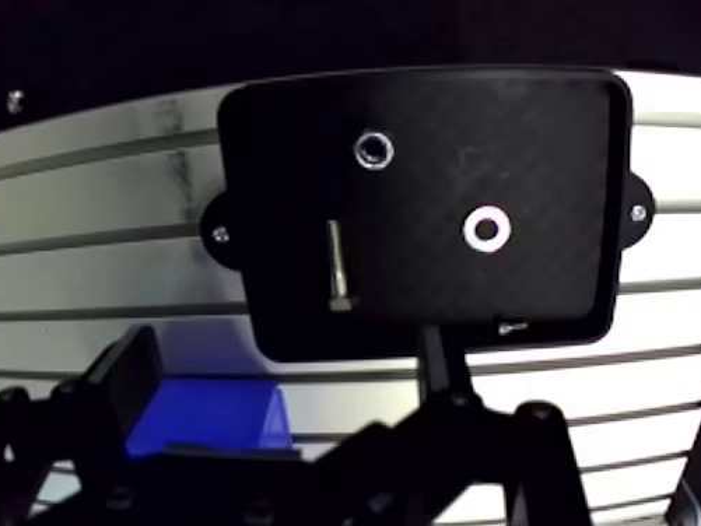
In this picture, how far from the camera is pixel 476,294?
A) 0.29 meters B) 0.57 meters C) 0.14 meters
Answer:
A
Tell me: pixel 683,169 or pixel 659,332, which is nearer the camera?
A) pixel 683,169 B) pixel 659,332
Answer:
A
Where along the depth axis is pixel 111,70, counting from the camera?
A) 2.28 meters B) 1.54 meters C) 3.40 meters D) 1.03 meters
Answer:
D
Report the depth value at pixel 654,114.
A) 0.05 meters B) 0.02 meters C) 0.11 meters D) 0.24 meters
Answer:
D
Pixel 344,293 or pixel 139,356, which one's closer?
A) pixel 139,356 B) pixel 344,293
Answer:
A
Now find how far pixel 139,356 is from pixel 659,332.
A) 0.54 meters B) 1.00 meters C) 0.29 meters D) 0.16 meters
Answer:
C
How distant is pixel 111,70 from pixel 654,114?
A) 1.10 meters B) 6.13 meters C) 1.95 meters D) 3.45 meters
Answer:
A
